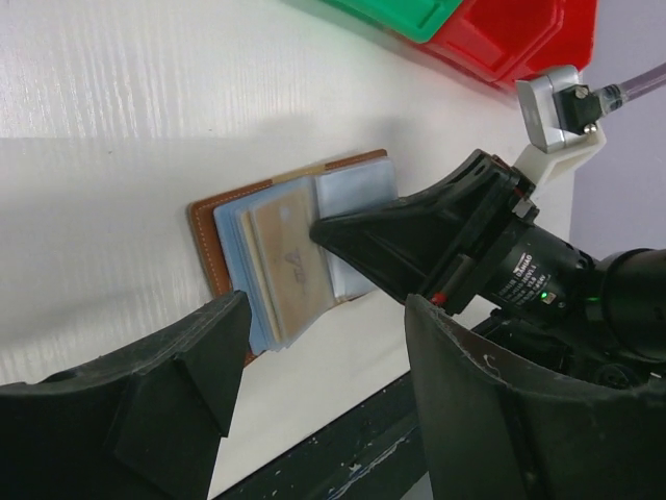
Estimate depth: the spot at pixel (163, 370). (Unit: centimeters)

7.9 centimeters

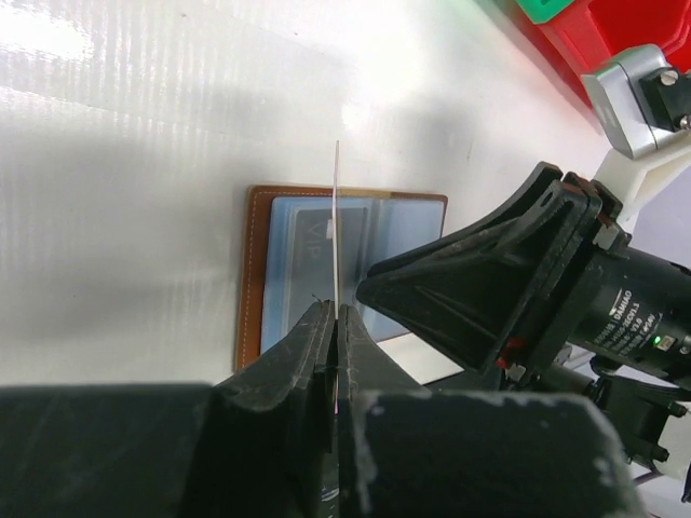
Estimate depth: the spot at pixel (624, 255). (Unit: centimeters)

17.9 centimeters

